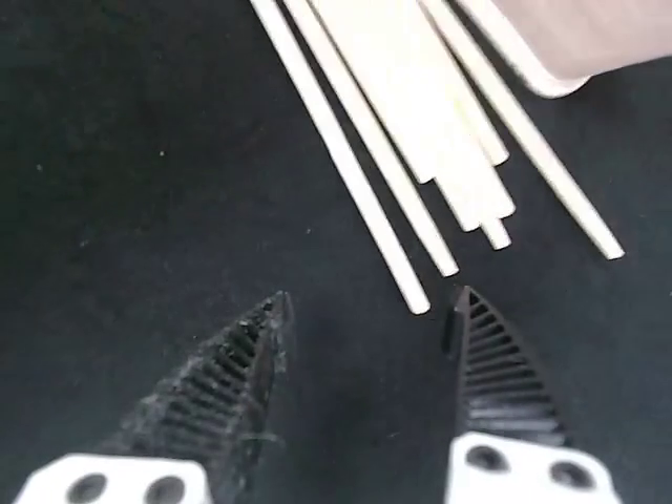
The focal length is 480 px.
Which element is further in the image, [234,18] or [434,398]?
[434,398]

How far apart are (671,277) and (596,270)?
0.040m

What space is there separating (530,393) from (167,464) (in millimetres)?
67

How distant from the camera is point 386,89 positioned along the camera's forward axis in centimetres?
15.6

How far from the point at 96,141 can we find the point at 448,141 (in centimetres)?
11.1

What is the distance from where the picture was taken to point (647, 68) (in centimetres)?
18.6

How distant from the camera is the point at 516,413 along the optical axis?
0.088 m

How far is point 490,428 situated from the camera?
85 millimetres

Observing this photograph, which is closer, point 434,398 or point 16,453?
point 16,453

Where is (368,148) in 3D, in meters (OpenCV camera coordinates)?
(0.013, -0.032, 0.158)

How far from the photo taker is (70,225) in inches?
5.35

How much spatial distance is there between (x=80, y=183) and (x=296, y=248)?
65mm

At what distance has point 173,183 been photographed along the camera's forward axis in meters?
0.142

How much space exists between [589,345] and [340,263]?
11.3 centimetres

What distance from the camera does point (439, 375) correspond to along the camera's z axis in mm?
177

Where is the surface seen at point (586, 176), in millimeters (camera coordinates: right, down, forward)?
(98, -26, 184)

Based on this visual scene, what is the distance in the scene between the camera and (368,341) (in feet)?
0.546

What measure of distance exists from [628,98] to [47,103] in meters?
0.201

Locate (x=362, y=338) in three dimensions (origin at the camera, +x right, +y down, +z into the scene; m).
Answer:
(0.011, 0.033, 0.166)

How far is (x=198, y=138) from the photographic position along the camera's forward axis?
5.61 inches

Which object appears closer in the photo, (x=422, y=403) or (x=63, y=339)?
(x=63, y=339)
